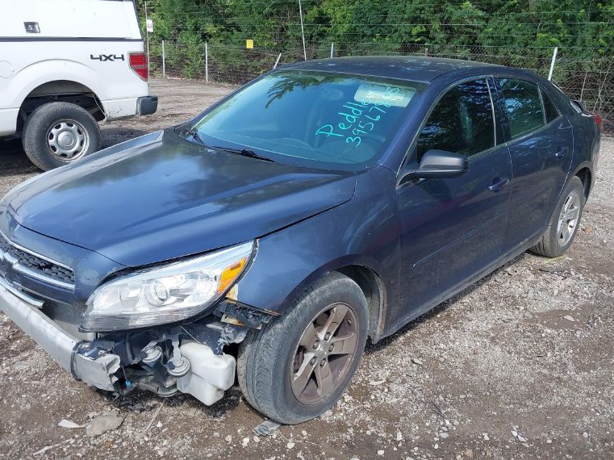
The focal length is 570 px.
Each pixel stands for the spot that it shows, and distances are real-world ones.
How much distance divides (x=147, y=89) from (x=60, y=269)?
6144mm

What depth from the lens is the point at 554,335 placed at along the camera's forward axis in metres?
3.89

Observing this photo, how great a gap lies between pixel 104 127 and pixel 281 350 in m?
9.30

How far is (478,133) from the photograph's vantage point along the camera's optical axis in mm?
3655

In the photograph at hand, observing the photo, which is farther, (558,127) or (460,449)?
(558,127)

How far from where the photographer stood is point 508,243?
13.5 feet

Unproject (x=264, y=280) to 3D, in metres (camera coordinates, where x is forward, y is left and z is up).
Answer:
(2.43, 0.18, -0.21)

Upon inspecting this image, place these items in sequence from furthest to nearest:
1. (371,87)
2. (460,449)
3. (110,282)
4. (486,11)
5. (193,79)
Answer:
1. (193,79)
2. (486,11)
3. (371,87)
4. (460,449)
5. (110,282)

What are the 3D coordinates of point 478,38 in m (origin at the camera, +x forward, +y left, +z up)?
(14.05, -4.23, 4.74)

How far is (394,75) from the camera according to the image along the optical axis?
11.8ft

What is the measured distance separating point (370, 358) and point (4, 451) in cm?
199

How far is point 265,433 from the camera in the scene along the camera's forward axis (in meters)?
2.80

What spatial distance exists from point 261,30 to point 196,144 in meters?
16.9

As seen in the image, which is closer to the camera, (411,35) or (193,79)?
(411,35)

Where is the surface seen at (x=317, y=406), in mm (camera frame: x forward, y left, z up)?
(2900, -53, -891)

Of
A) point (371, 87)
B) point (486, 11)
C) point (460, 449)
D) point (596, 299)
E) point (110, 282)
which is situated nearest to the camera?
point (110, 282)

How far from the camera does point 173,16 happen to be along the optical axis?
882 inches

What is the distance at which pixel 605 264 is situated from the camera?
5.09 metres

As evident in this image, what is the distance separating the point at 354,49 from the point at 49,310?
51.0 ft

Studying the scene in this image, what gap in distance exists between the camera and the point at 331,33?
1731cm

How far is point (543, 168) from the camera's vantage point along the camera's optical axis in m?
4.22

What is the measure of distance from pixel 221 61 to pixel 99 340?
18.9 m

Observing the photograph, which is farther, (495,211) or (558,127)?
(558,127)
